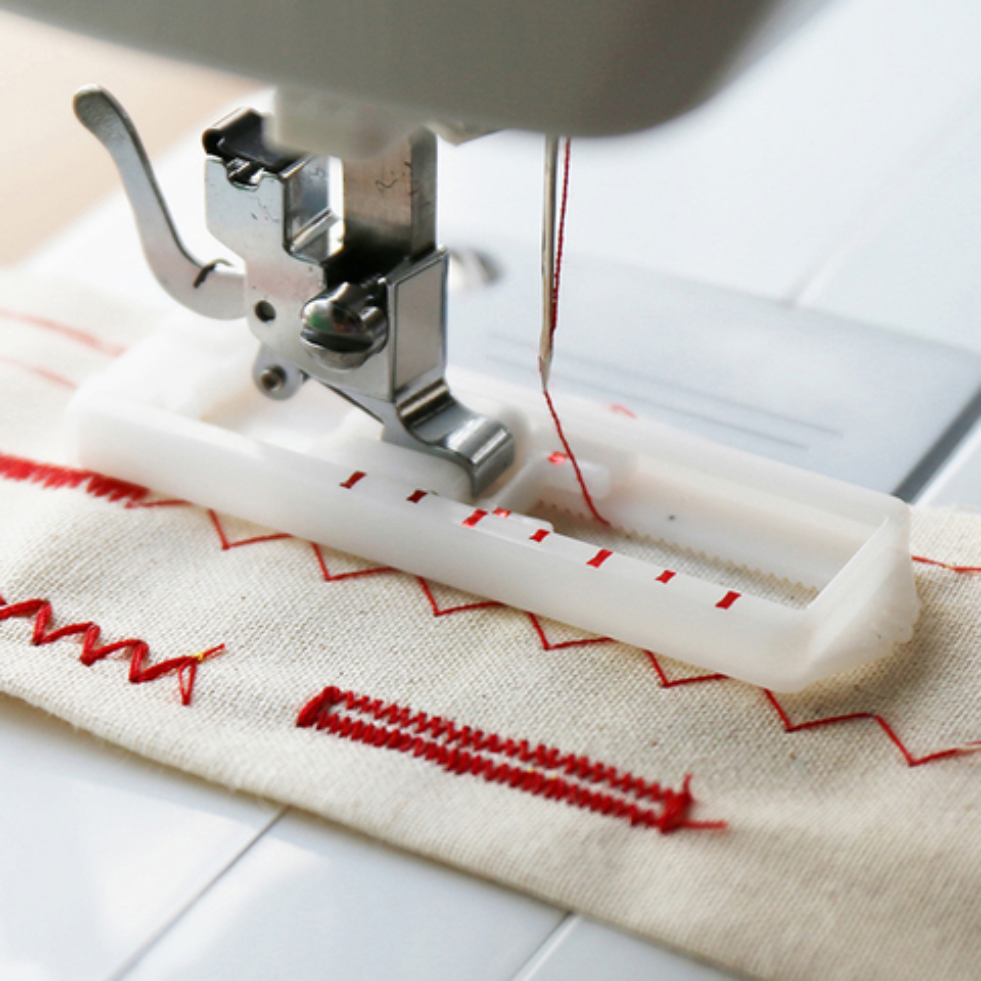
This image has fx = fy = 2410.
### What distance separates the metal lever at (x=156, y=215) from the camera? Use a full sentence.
From where the picture was taken, the metal lever at (x=156, y=215) is about 20.5 cm away.

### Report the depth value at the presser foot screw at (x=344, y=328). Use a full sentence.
The distance between the camera and the presser foot screw at (x=344, y=328) comes out to 19.4 cm.

